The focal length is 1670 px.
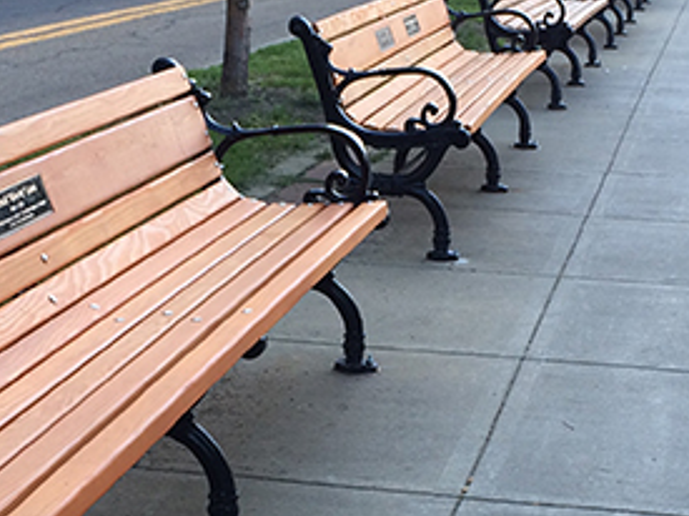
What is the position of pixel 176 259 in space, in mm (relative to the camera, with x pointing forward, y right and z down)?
(4992, -500, 5)

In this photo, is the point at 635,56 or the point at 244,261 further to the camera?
the point at 635,56

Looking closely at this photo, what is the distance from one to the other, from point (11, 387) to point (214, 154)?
2.14m

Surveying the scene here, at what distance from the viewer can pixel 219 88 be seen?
37.7ft

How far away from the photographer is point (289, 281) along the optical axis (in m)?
4.80

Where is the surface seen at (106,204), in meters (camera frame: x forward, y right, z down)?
(4.85, -0.69, -0.15)

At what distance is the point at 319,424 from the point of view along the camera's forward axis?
5.12 m

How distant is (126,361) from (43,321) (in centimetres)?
31

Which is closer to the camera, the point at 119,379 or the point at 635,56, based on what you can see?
the point at 119,379

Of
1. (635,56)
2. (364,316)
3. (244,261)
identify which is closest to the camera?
(244,261)

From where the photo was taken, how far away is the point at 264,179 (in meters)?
8.47

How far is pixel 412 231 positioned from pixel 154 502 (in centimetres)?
337

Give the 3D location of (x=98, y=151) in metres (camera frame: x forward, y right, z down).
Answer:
(4.80, -0.70, -0.30)

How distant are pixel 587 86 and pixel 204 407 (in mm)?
7699

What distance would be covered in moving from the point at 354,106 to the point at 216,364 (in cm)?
348

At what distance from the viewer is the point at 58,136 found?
4.64 m

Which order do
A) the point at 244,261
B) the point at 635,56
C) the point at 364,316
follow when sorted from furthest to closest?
the point at 635,56, the point at 364,316, the point at 244,261

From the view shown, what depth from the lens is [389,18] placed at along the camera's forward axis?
848 centimetres

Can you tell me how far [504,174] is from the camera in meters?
9.06

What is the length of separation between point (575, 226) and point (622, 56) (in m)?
6.92

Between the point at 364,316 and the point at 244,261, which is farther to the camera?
the point at 364,316

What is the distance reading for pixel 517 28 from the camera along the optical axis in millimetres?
12453

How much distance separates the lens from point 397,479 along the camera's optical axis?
4.69 meters
